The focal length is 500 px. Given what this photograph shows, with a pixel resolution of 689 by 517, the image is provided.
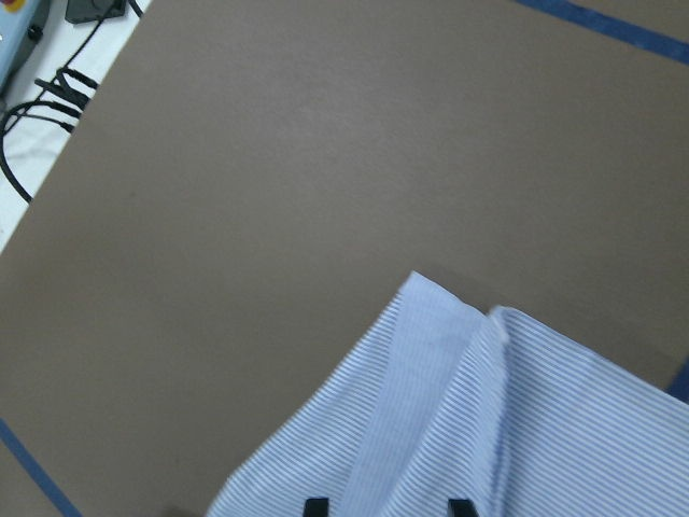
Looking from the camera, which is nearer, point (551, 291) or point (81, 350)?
point (551, 291)

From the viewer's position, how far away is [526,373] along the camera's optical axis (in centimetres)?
22.8

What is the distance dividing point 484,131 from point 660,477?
177 millimetres

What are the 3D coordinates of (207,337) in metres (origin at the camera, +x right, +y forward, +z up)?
(-0.082, 0.295, -0.048)

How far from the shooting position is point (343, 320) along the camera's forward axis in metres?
0.27

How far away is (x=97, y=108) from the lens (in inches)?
14.12

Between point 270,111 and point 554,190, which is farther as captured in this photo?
point 270,111

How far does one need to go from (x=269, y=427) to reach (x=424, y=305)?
0.11 m

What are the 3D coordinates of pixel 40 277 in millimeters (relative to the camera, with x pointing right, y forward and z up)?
(-215, 349, -14)

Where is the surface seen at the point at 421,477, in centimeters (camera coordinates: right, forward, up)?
(3.7, 24.0, -10.7)

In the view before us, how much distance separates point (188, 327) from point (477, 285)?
17.1 centimetres

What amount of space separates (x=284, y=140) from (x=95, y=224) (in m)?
0.15

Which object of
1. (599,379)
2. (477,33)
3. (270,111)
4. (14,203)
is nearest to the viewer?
(599,379)

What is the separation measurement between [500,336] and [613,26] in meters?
0.17

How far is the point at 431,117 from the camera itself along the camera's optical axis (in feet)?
0.89

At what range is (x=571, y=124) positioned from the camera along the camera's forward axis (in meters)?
0.25

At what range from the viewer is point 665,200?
0.23m

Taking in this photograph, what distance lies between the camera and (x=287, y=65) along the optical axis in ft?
1.01

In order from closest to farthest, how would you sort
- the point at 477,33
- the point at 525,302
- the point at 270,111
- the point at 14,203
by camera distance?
the point at 525,302 < the point at 477,33 < the point at 270,111 < the point at 14,203

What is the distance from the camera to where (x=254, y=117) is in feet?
1.02

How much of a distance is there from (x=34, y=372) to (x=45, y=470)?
6.4cm

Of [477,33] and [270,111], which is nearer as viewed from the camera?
[477,33]

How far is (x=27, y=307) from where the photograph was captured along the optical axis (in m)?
0.35
